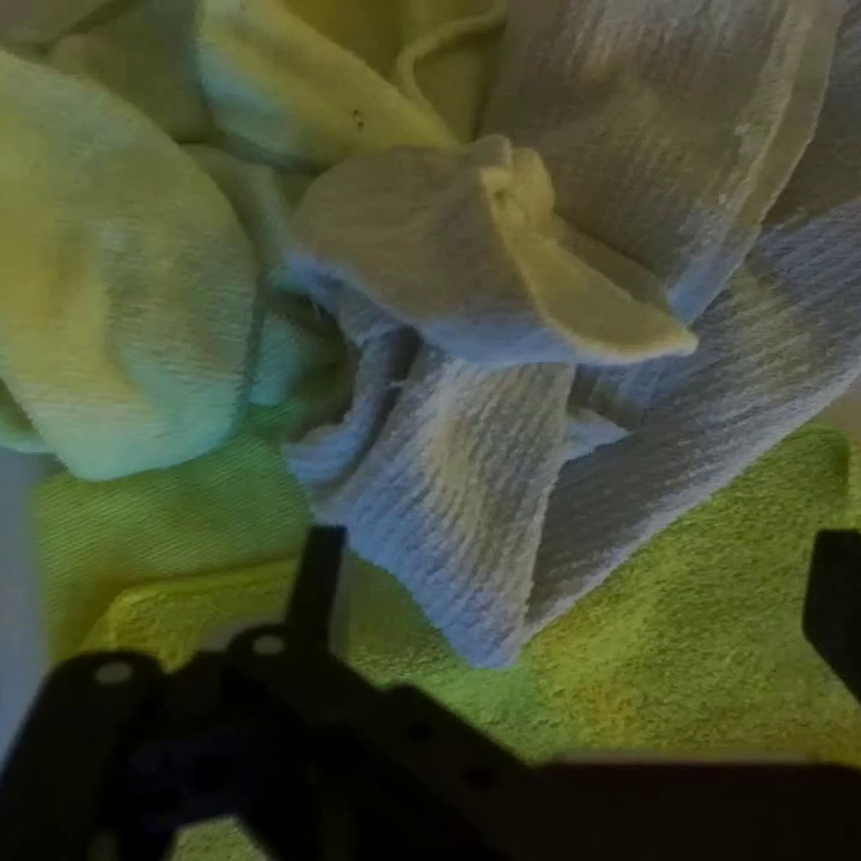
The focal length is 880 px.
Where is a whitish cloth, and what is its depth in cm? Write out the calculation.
Pixel: (659, 97)
Endpoints: (495, 89), (796, 425)
Size in the image = √((796 − 495)² + (425 − 89)²) = 451 px
Physical size ≈ 14.3 cm
Depth = focal length × physical size / size in the image = 880 × 14.3 / 451 = 27.9 cm
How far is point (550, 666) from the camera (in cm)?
29.9
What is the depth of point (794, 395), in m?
0.252
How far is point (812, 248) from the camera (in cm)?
25.5
